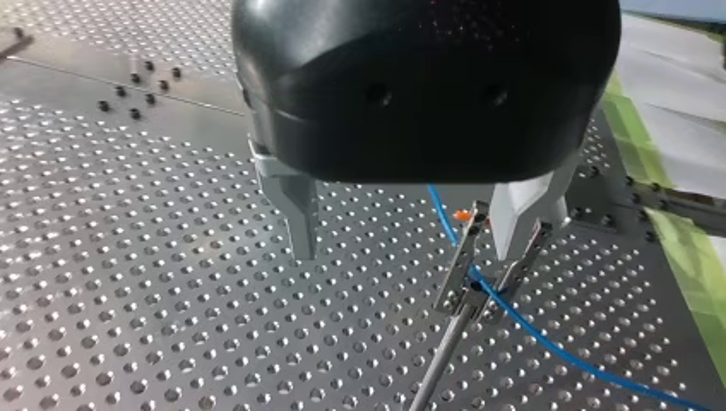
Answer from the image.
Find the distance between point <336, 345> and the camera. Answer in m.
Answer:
0.344 metres, roughly.
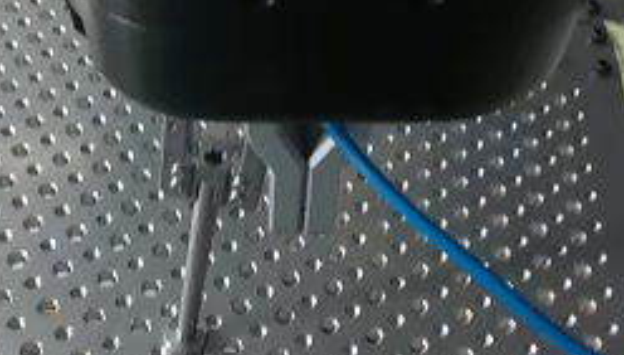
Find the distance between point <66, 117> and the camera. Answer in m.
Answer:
0.382 metres, roughly.
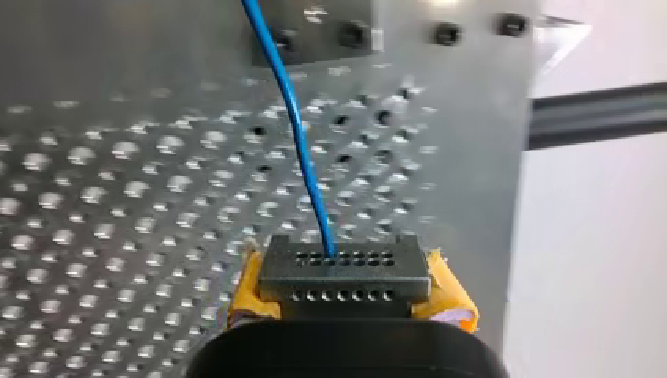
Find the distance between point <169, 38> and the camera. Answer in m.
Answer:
0.199 metres, roughly.
